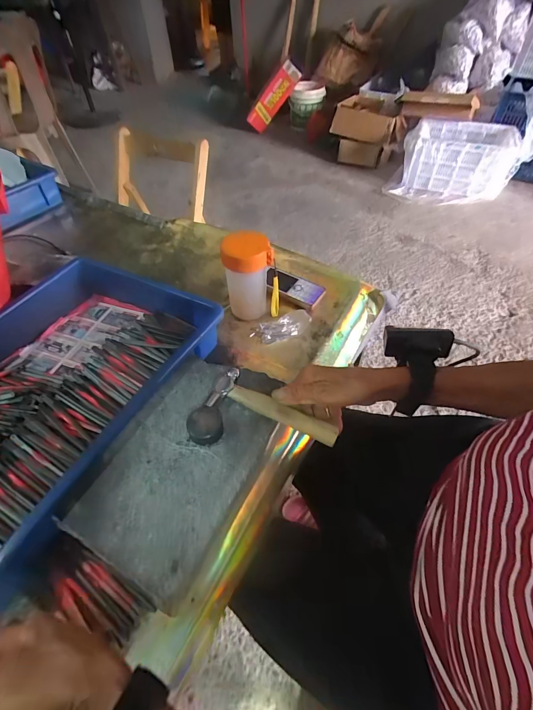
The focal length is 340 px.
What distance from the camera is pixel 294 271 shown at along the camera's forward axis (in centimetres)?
64.9

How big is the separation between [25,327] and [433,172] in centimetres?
203.0

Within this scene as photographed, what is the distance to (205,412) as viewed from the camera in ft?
1.239

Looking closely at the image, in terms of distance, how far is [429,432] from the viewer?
23.01 inches

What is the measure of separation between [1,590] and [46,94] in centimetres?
190.8

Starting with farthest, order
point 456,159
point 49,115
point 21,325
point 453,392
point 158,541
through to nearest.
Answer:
point 456,159 → point 49,115 → point 21,325 → point 453,392 → point 158,541

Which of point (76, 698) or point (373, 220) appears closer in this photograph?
point (76, 698)

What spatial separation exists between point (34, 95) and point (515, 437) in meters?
2.117

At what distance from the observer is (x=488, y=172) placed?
1.730 m

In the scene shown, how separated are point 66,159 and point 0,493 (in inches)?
75.97

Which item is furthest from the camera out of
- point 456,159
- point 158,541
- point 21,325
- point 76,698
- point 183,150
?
point 456,159

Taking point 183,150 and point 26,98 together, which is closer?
point 183,150

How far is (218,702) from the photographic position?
0.660 meters

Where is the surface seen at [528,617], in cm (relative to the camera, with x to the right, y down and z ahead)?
(14.8, 14.8, 19.5)

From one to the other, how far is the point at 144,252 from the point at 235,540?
56.8 centimetres

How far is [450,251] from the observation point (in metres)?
1.582

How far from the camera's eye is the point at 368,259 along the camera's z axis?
5.142ft

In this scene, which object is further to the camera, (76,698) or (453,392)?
(453,392)

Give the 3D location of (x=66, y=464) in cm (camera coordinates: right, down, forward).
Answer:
(-22.2, 12.2, 38.4)

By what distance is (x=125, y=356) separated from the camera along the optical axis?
1.549 feet

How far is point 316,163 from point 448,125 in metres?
0.774

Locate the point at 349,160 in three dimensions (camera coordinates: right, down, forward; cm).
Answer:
(52.5, -122.4, 217.3)

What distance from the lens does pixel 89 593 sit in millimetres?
323
